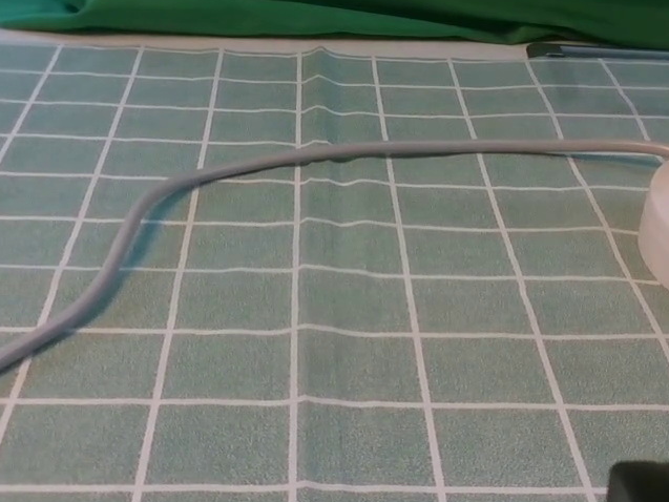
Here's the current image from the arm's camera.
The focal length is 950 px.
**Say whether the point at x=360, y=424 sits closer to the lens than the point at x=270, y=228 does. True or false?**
True

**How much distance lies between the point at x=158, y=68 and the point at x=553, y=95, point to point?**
0.268 metres

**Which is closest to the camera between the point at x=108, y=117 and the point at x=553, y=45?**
The point at x=108, y=117

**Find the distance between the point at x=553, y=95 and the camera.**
0.641 metres

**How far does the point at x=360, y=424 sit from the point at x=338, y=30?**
0.426 metres

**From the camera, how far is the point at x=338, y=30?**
0.719 metres

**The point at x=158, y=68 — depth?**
0.655 metres

